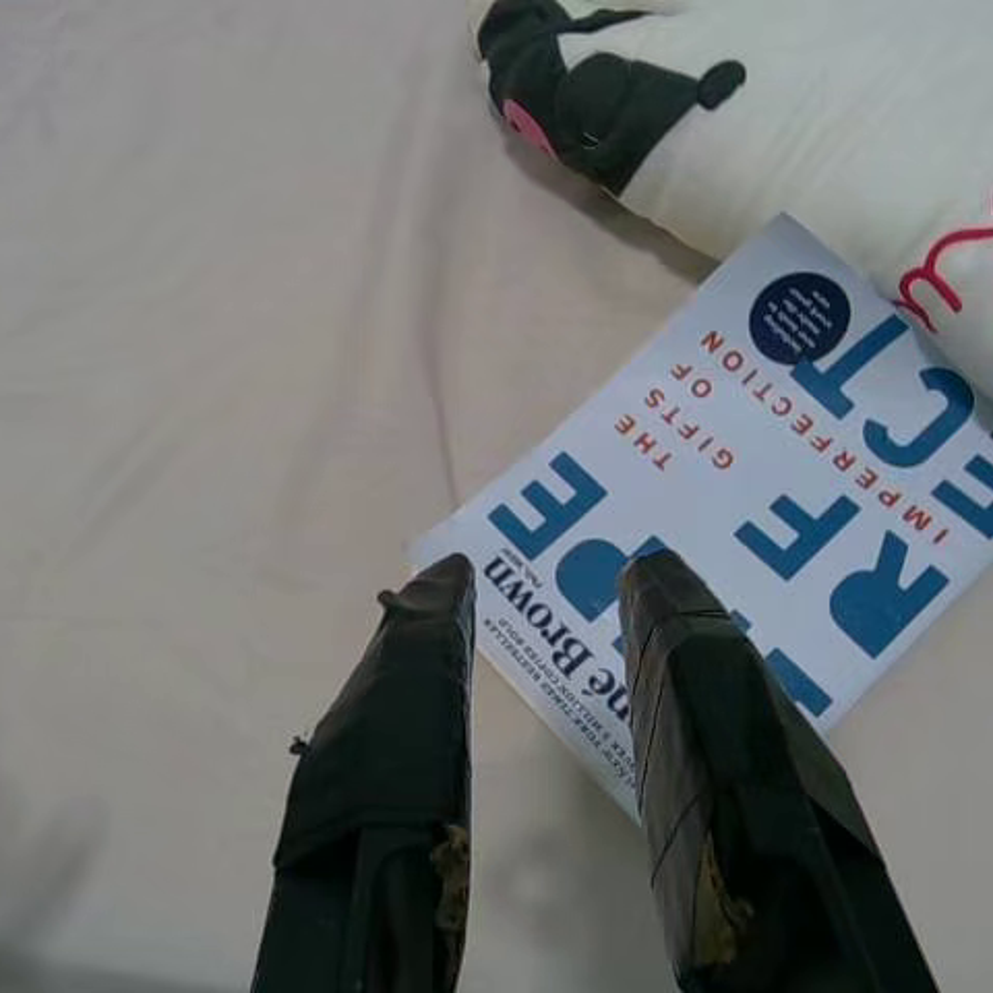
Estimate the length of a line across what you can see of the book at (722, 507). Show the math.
True size ≈ 14.0 cm
Endpoints: (609, 383), (877, 677)
Size in the image = √((877 − 609)² + (677 − 383)²) = 398 px
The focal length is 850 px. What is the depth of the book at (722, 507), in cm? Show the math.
Distance = focal length × true size ÷ size in the image = 850 × 14.0 ÷ 398 = 29.9 cm
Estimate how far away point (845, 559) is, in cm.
29.5
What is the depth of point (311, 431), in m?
0.389
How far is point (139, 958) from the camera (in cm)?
29.7
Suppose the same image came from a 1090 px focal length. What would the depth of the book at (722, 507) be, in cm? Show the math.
Distance = focal length × true size ÷ size in the image = 1090 × 14.0 ÷ 398 = 38.3 cm
